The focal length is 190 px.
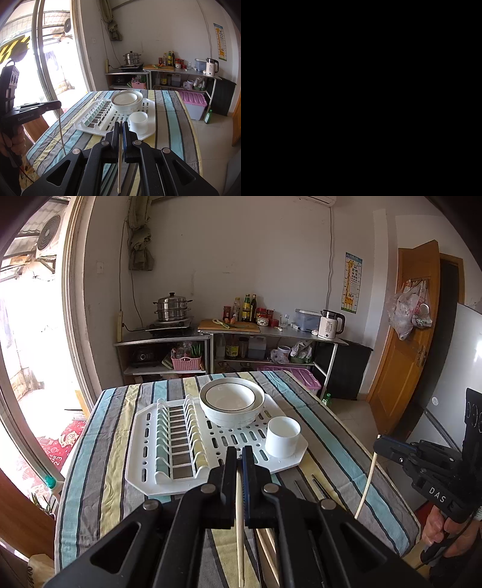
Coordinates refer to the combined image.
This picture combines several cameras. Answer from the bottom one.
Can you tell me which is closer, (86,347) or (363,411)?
(86,347)

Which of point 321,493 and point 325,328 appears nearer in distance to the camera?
point 321,493

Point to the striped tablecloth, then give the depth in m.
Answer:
[100,468], 0.309 m

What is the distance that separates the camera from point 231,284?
4.555 feet

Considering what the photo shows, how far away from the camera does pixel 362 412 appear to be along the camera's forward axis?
5.766 feet

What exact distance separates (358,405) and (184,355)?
1.947m

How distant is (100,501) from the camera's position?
0.803 ft

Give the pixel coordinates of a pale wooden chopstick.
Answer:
(239, 521)

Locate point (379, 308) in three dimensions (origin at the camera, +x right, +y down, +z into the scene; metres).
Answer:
(1.525, -1.016, 1.361)

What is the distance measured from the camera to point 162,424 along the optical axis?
1.438 ft

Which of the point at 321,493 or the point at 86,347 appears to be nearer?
the point at 321,493

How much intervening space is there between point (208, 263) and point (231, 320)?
617 millimetres

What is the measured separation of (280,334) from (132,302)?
4.136 ft

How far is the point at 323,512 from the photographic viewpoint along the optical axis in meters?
0.061

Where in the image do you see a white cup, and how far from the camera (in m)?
(283, 437), 0.339 m

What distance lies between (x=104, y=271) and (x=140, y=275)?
0.531 meters

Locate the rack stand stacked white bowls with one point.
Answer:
[231,407]

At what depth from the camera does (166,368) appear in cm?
132.7

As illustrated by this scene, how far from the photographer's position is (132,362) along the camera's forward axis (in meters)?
1.318

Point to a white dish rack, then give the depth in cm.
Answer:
[144, 425], 42.9 cm

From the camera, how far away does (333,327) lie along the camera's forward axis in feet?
4.024

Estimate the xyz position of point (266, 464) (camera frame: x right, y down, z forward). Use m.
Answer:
(0.057, 0.123, 0.355)
